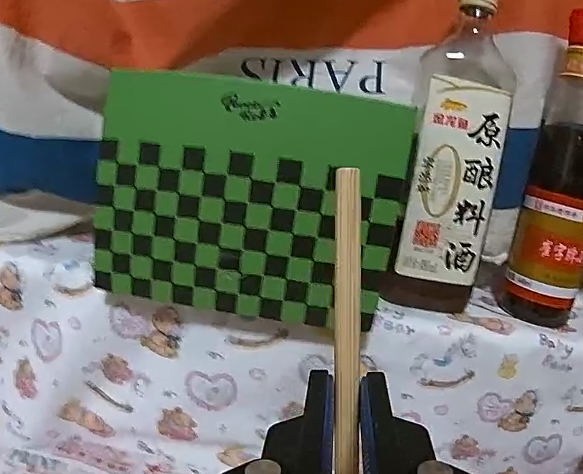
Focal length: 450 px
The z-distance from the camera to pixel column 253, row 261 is 25 centimeters.
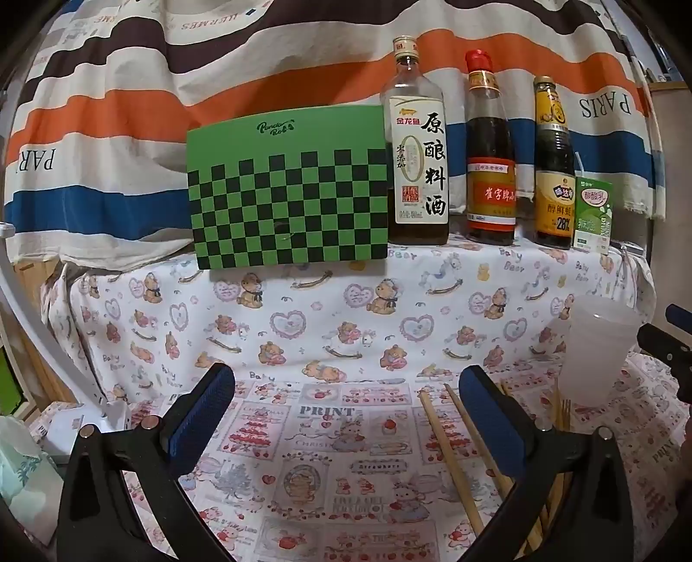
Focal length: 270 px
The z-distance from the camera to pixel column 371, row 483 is 16 centimeters.
